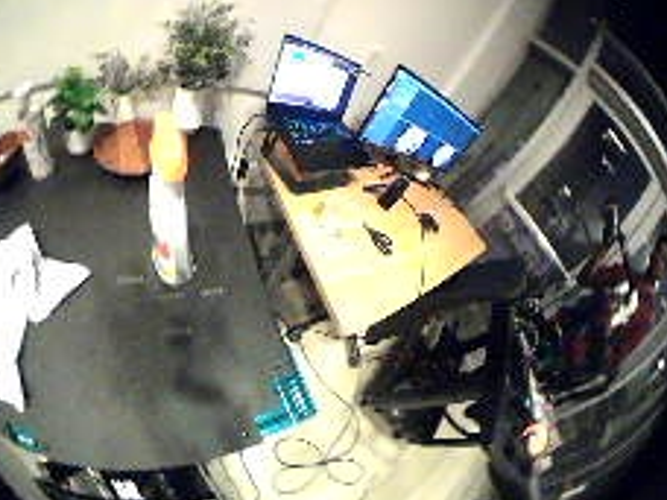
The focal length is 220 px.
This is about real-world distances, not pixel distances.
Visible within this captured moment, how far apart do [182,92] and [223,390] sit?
713 mm

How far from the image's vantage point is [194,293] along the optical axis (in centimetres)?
35.3

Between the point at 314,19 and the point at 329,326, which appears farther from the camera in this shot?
the point at 329,326

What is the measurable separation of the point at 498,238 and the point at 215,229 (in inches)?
104.96

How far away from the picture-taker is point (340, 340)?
52.71 inches

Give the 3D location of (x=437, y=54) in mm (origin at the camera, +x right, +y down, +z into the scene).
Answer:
(564, -962, 786)

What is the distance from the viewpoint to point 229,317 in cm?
36.8

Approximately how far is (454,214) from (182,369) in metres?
1.534

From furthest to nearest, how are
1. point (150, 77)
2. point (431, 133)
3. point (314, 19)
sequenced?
point (431, 133) → point (314, 19) → point (150, 77)

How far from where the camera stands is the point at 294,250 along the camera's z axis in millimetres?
819

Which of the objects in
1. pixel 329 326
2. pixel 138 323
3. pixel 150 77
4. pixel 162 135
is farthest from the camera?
pixel 329 326

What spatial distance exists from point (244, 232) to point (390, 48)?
0.962 meters

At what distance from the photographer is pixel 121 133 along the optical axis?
1.238ft

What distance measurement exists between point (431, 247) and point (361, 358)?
811 mm

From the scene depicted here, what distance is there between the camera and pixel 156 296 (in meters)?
0.310

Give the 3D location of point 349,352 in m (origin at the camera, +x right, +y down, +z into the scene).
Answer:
(0.106, 0.634, 1.314)

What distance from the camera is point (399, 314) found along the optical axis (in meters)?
0.788

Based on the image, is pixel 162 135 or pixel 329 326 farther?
pixel 329 326

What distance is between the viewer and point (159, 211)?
0.216 m

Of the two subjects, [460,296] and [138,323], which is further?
[460,296]

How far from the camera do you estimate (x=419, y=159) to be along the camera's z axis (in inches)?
47.70

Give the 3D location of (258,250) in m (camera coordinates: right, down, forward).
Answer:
(-0.472, 0.006, 1.351)

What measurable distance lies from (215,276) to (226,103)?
2.105ft
